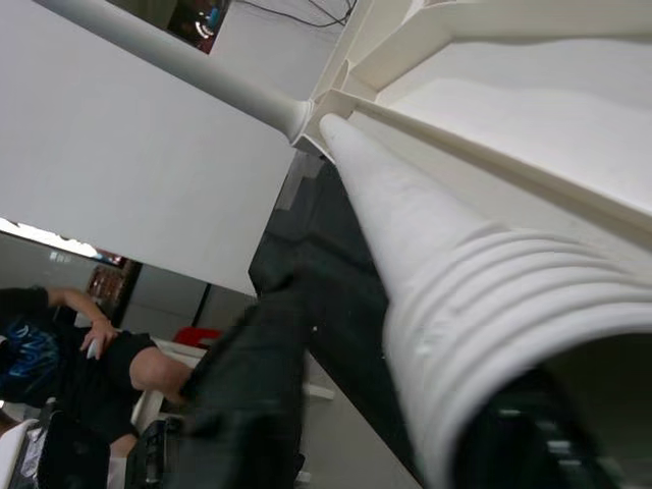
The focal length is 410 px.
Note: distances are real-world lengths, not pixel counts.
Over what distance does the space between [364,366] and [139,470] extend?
0.437ft

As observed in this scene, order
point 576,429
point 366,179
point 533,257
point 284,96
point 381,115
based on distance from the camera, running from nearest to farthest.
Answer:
point 576,429
point 533,257
point 366,179
point 381,115
point 284,96

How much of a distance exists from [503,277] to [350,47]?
358 millimetres

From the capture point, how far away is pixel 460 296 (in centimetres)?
8.1

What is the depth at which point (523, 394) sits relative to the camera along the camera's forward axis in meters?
0.063

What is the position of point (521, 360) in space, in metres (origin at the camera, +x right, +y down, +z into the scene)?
(0.031, 0.018, 0.065)

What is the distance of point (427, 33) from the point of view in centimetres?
28.8

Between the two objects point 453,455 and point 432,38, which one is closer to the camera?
point 453,455

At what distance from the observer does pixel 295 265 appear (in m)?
0.432

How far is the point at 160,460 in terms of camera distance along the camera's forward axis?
207 mm

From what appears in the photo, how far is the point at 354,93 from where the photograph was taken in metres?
0.365

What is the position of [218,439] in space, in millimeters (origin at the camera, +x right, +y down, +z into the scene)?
(-17, 31, 66)

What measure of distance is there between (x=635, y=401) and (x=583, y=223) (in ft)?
0.185

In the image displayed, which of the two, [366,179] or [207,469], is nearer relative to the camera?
[207,469]

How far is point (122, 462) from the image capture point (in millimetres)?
222

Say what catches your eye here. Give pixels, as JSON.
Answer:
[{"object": "seated person", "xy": [82, 357]}]

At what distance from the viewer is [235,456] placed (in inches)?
2.52

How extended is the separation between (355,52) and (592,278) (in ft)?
1.170
